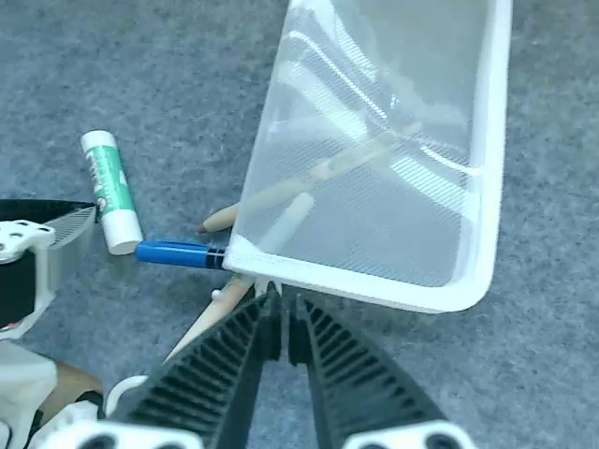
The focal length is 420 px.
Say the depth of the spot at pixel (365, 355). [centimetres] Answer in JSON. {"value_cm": 9.6}
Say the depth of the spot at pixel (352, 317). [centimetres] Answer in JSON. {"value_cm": 22.2}
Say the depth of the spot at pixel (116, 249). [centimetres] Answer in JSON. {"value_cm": 24.3}
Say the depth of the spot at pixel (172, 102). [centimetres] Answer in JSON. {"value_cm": 27.5}
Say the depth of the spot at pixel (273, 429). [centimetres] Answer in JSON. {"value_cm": 21.8}
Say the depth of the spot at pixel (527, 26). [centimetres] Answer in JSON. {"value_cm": 24.1}
